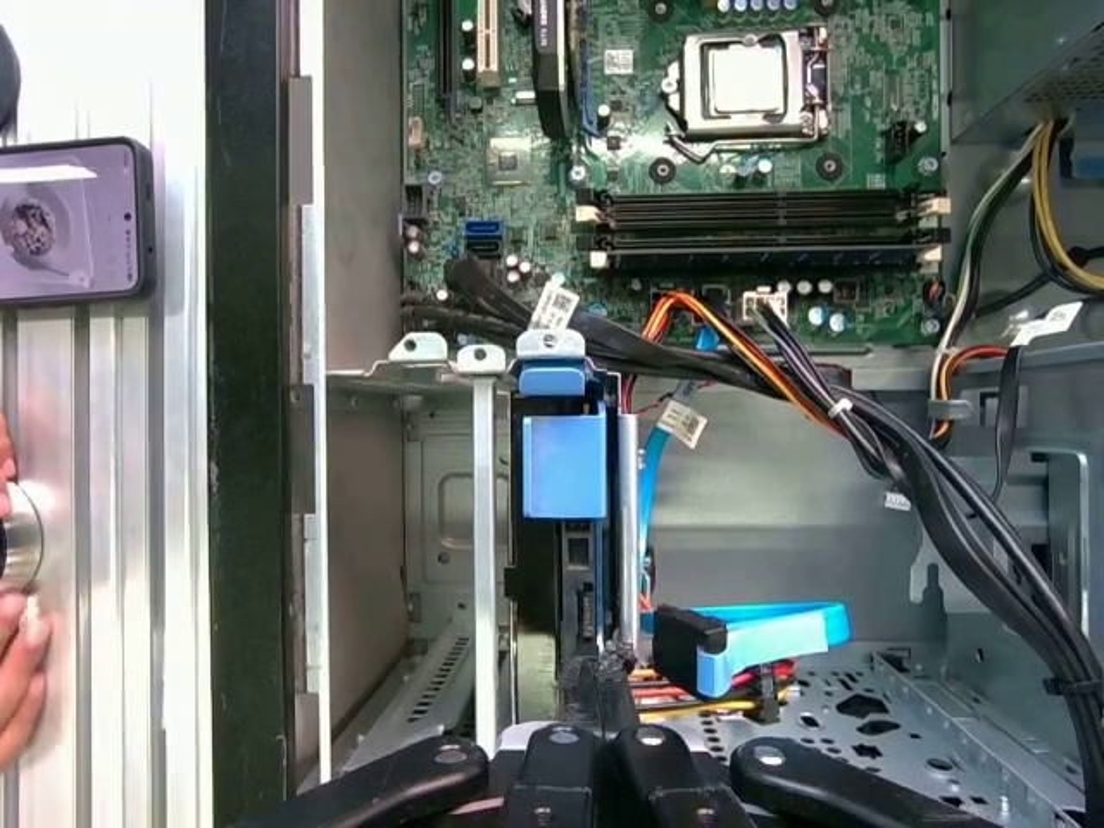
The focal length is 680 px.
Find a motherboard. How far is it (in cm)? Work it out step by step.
Position in the image: (737, 154)
Opposite edges: (406, 172), (942, 172)
Size in the image = 942 - 406 = 536 px
Real size ≈ 24.4 cm
Distance = focal length × real size / size in the image = 680 × 24.4 / 536 = 31.0 cm
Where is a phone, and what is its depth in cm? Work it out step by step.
Position in the image: (78, 197)
Opposite edges: (77, 142), (77, 302)
Size in the image = 302 - 142 = 160 px
Real size ≈ 7.9 cm
Distance = focal length × real size / size in the image = 680 × 7.9 / 160 = 33.6 cm
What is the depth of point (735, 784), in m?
0.108
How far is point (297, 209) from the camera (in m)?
0.165
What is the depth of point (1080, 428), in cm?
21.8
